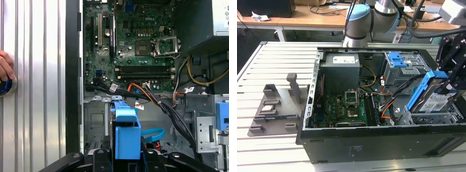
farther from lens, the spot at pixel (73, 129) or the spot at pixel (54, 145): spot at pixel (54, 145)
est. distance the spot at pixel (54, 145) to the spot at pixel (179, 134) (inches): 12.9
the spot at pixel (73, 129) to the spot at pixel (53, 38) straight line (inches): 11.7
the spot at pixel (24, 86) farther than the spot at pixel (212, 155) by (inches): 5.7
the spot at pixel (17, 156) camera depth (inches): 15.1
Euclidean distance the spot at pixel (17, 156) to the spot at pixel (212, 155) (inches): 18.2
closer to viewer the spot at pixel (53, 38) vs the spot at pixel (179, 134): spot at pixel (179, 134)
